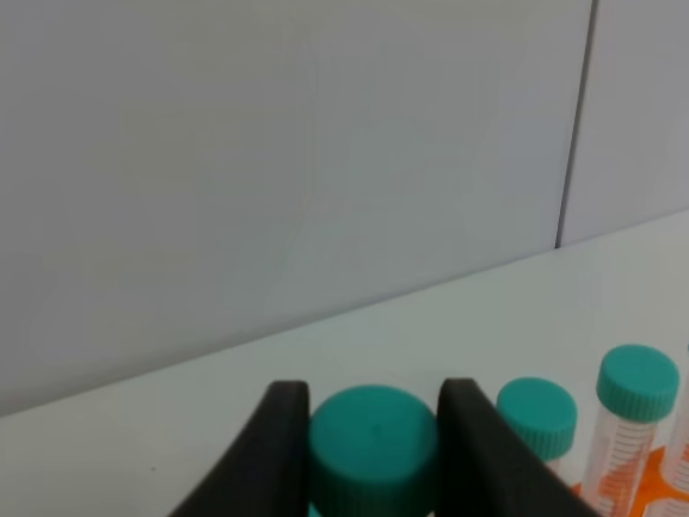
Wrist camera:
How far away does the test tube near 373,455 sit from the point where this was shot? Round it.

Depth: 4in.

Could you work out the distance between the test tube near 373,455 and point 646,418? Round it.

Somewhere around 5in.

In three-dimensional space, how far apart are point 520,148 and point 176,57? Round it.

I'd say 8in.

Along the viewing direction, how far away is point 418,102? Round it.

15in from the camera.

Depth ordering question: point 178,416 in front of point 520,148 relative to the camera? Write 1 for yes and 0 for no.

1

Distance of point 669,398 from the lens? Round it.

Around 8in.

